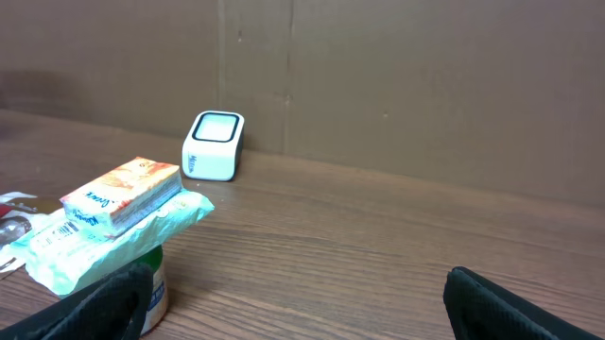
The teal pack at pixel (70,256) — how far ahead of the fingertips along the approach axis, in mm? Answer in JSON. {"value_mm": 89}
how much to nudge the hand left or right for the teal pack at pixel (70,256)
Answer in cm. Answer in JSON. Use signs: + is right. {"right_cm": -15.5}
